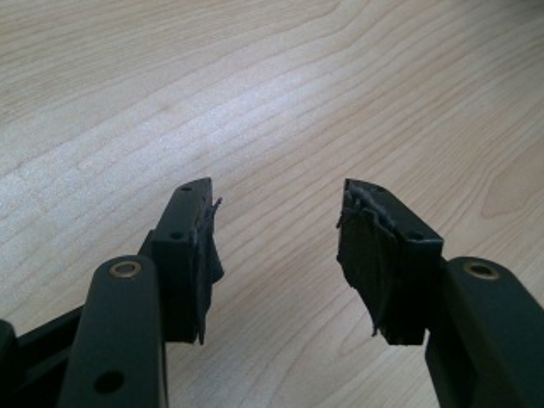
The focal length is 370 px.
[request] How much distance separates the camera from the spot at <408, 337>?
[reply] 3.3 inches or so.
[request] What distance separates the spot at <470, 19> from the camera?
[reply] 9.0 inches.
[request] distance from the spot at <408, 337> to the spot at <470, 19>?
[reply] Just about 8.7 inches.
[request] Is the spot at <233, 150> further back in the scene than the spot at <524, 45>? Return a boolean.
[reply] false
[request] Is the spot at <420, 43> farther from the camera than the spot at <113, 286>, or is it the other way around?
[reply] That would be the spot at <420, 43>.
[request] How far from the camera would you say the spot at <19, 106> is?
[reply] Depth: 4.5 inches.
[request] What's the distance between the spot at <113, 286> and the spot at <420, 43>?
[reply] I'd say 8.1 inches.
